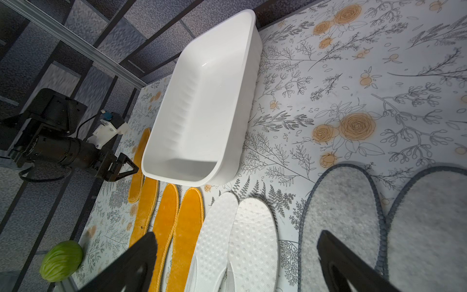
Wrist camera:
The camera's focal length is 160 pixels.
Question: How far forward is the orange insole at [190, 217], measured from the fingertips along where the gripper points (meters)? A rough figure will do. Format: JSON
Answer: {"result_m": 0.17}

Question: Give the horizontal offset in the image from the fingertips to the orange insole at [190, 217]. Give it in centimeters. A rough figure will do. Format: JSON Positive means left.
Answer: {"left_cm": 9}

